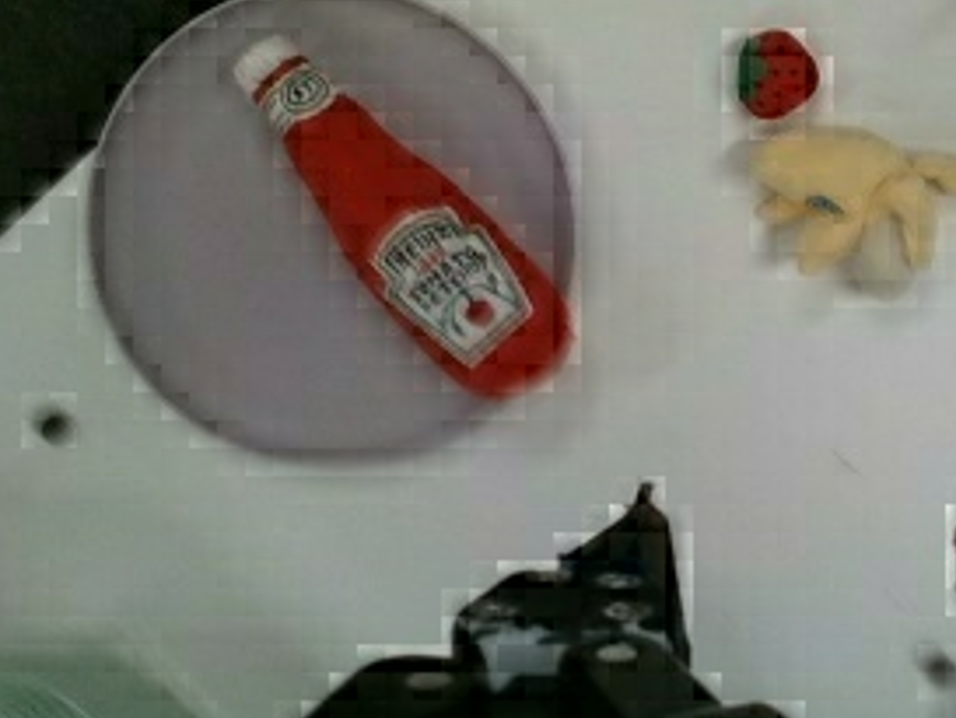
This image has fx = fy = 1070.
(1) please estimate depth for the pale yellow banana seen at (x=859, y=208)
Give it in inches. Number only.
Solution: 21.2
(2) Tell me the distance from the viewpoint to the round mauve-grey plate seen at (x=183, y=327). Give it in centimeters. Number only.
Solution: 53.8
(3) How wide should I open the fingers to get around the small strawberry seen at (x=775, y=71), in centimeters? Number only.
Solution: 4.0
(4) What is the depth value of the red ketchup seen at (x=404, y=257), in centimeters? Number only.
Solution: 49.2
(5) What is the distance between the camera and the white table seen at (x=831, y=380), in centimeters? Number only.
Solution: 56.0
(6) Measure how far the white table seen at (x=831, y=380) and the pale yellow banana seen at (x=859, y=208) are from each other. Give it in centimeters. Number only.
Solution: 8.9
